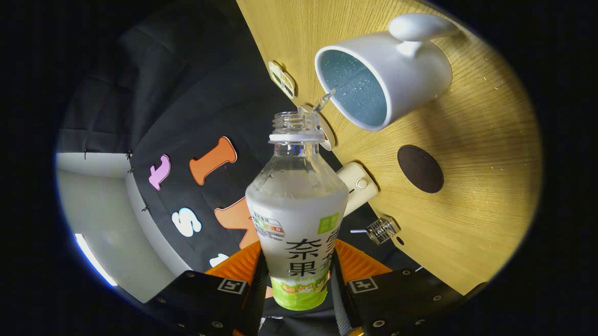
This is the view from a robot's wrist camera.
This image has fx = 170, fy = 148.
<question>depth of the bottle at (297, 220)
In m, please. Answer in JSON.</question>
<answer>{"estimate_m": 0.077}</answer>
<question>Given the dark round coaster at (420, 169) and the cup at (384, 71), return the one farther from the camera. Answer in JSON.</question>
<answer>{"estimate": "dark round coaster"}</answer>
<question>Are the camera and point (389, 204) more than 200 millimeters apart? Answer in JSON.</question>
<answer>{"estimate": true}</answer>
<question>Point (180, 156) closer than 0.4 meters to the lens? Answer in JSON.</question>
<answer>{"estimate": false}</answer>
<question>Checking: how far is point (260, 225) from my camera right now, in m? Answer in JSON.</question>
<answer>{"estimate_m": 0.087}</answer>
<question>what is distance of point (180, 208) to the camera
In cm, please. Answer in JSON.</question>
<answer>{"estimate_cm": 80.1}</answer>
